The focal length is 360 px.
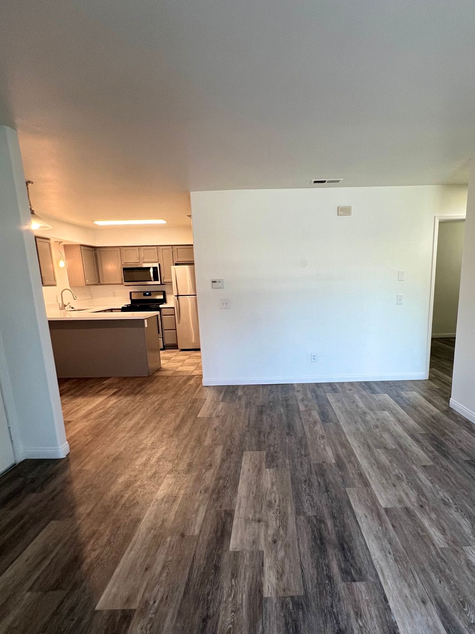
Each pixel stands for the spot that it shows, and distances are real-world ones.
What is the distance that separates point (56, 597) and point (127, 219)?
5.99 meters

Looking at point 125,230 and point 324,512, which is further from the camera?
point 125,230

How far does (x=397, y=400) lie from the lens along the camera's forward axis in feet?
12.8

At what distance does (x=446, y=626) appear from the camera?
1200 mm

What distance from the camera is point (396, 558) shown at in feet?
5.21

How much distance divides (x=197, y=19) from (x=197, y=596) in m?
2.49

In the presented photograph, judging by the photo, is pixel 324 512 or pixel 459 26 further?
pixel 324 512

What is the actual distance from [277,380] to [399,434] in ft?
6.91

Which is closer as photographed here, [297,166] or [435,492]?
[435,492]

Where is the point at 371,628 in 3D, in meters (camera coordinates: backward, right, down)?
(-1.23, 0.54, 1.27)

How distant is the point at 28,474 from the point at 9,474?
0.51ft

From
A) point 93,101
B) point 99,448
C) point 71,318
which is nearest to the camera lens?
point 93,101

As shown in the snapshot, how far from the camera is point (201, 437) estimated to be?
130 inches

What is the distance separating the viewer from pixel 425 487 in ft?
7.12

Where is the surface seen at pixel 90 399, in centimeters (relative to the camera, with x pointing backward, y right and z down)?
(-475, -184, 112)

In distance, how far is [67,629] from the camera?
4.61ft

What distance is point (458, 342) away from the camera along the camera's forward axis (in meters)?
3.54

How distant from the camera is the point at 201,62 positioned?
79.7 inches

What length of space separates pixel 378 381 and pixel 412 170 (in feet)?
8.30

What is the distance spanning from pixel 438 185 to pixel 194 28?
12.6 ft

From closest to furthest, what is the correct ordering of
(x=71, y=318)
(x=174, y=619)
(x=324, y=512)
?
(x=174, y=619)
(x=324, y=512)
(x=71, y=318)

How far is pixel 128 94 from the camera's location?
2.35m

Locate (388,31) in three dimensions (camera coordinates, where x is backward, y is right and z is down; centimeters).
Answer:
(-176, 69, -123)
